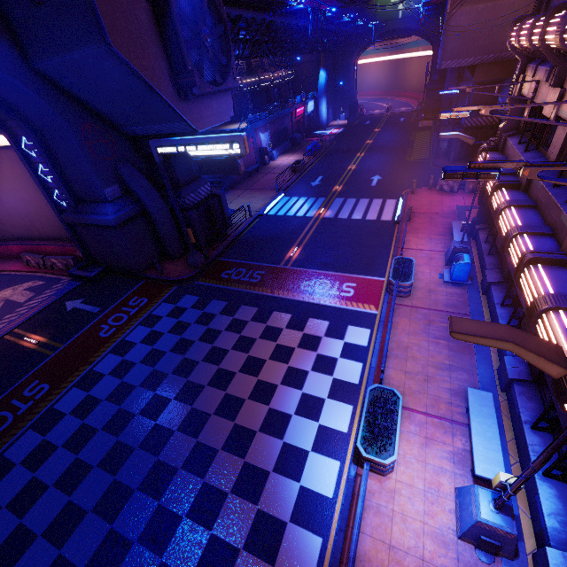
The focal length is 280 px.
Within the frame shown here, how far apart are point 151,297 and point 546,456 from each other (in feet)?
54.9

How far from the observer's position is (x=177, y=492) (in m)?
8.27

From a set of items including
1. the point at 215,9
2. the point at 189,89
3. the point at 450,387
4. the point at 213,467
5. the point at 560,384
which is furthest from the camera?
the point at 215,9

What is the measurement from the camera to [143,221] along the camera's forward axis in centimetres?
1759

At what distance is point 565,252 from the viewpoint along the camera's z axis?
664 centimetres

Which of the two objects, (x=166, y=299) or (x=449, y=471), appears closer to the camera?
(x=449, y=471)

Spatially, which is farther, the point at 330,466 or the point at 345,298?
the point at 345,298

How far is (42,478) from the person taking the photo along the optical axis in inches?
356

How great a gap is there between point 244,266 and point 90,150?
9943mm

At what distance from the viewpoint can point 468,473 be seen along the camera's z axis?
757 centimetres

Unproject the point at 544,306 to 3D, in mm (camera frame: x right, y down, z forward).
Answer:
(5277, 457, 5734)

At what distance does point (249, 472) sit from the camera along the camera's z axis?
8.44m

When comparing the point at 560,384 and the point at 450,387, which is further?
the point at 450,387

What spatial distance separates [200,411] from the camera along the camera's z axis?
1020 cm

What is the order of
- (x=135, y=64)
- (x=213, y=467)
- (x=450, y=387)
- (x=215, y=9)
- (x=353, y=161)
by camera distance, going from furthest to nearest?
(x=353, y=161)
(x=215, y=9)
(x=135, y=64)
(x=450, y=387)
(x=213, y=467)

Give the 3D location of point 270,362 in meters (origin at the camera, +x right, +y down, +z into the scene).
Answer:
(-0.52, 3.22, 11.51)

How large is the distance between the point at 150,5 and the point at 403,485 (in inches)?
738

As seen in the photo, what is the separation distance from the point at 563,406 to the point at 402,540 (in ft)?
15.9

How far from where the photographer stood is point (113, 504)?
823cm

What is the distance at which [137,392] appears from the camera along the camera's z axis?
1122 cm

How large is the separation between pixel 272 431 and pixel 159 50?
15520 mm

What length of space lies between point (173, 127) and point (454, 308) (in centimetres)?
1614

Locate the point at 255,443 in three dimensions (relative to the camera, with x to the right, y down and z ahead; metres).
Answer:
(-0.89, 5.12, 9.08)
